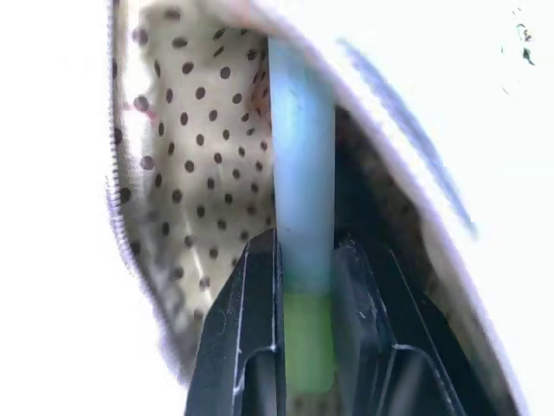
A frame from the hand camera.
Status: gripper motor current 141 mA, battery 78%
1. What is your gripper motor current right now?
My gripper motor current is 141 mA.
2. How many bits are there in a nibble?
Four bits
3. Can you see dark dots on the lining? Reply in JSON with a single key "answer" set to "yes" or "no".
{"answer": "yes"}
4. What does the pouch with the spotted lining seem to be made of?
It seems to be made of fabric.
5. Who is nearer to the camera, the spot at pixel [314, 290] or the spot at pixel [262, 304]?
the spot at pixel [262, 304]
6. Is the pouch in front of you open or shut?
The pouch is open.
